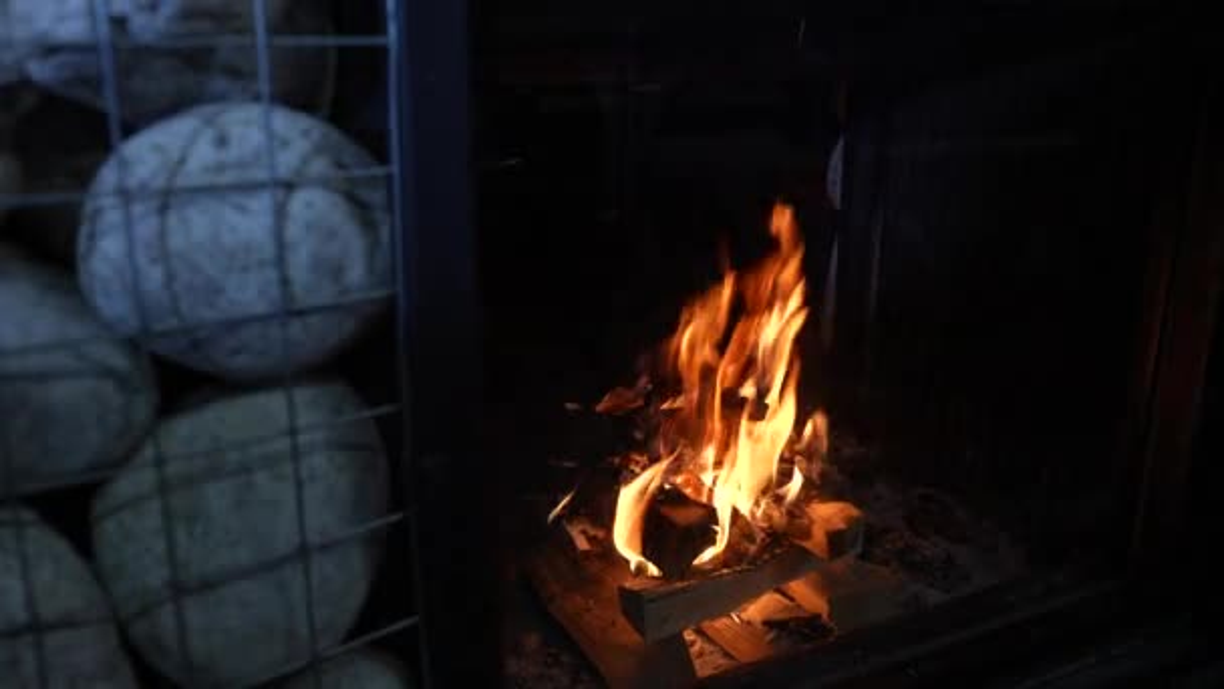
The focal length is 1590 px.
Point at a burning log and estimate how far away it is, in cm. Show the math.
Pixel: (745, 581)
Endpoints: (631, 623), (862, 522)
Span in the image = √((862 − 631)² + (623 − 522)²) = 252 px
Physical span ≈ 22.0 cm
Depth = focal length × physical span / span in the image = 1590 × 22.0 / 252 = 138.8 cm
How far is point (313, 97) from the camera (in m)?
1.040
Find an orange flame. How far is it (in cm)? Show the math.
Pixel: (733, 393)
Endpoints: (657, 575), (794, 216)
Span in the image = √((794 − 657)² + (575 − 216)²) = 384 px
Physical span ≈ 37.6 cm
Depth = focal length × physical span / span in the image = 1590 × 37.6 / 384 = 155.7 cm
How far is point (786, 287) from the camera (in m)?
1.626
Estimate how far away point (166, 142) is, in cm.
97.4
